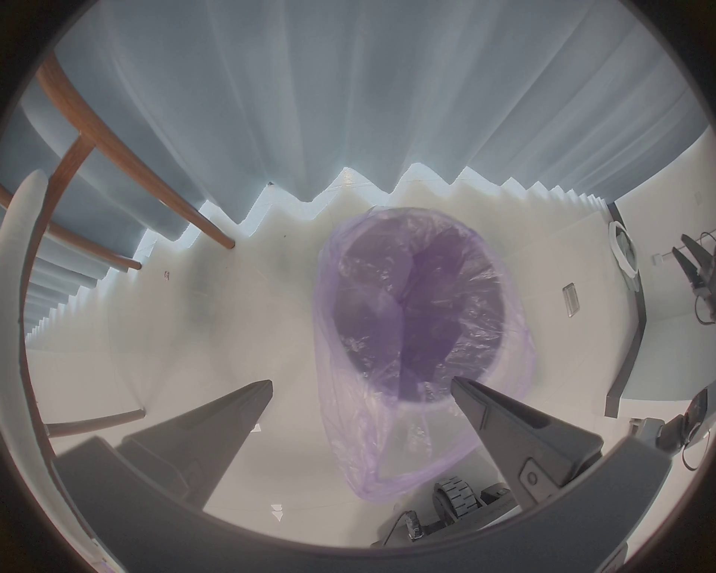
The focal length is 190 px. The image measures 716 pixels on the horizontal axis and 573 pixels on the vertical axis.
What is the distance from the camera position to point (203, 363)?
0.359 m

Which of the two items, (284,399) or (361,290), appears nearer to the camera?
(361,290)

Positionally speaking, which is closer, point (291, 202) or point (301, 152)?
point (301, 152)

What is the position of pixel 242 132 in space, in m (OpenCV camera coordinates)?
(-0.213, -0.283, 0.261)

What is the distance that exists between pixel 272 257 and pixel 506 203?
2.700 feet

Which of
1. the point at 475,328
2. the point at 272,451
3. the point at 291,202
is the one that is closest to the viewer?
the point at 475,328

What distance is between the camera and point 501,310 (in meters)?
0.242

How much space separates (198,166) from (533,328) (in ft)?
3.110

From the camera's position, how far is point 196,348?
0.364m

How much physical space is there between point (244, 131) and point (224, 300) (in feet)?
1.183

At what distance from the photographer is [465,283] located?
0.268 m

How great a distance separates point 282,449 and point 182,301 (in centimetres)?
42.8

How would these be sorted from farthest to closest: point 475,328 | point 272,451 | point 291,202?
point 291,202, point 272,451, point 475,328

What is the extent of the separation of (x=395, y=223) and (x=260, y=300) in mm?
331

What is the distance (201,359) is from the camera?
1.181 feet

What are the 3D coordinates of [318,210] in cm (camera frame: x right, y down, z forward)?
(-10.2, -19.7, 47.3)

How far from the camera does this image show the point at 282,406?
1.195 feet

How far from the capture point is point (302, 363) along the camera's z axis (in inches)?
15.43

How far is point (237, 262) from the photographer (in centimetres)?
42.0

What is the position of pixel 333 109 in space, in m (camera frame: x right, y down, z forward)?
(-0.042, -0.311, 0.263)

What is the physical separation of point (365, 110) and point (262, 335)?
514 millimetres

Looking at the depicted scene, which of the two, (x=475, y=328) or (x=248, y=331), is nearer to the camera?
(x=475, y=328)

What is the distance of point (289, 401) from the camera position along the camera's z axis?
369 mm
